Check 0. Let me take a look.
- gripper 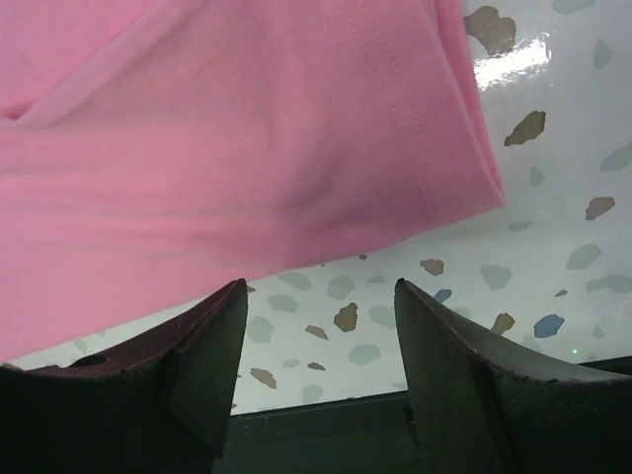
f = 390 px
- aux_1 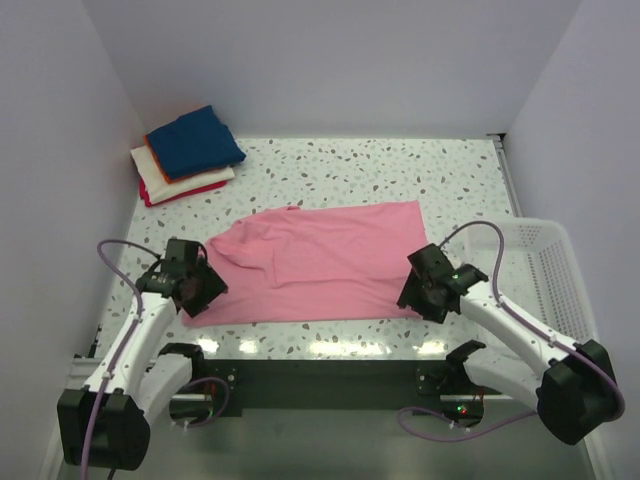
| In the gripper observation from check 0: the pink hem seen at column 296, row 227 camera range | 17.1 centimetres |
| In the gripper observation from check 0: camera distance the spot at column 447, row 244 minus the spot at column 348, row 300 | -2.6 centimetres |
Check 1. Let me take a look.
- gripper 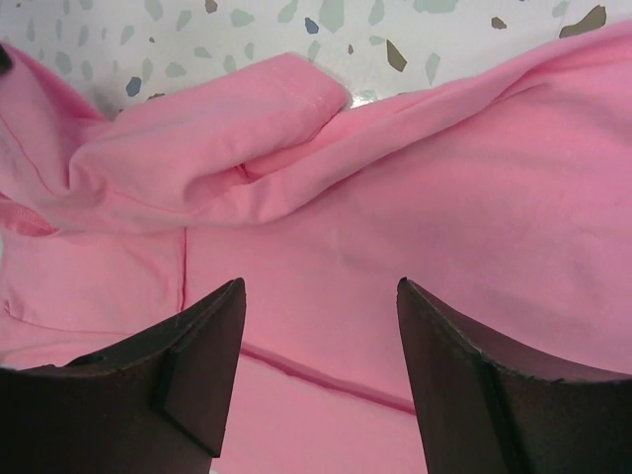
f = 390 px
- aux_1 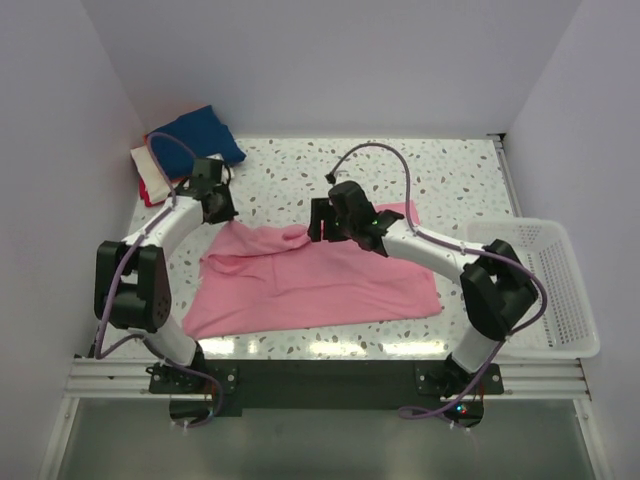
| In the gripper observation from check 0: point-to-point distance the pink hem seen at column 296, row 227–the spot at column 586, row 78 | 11.7 centimetres |
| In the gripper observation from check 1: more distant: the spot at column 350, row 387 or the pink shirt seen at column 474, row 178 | the spot at column 350, row 387 |
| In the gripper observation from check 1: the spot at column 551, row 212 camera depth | 19.1 centimetres |
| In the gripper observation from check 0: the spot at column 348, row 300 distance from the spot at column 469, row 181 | 8.1 centimetres |
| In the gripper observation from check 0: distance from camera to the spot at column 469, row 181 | 14.7 centimetres |
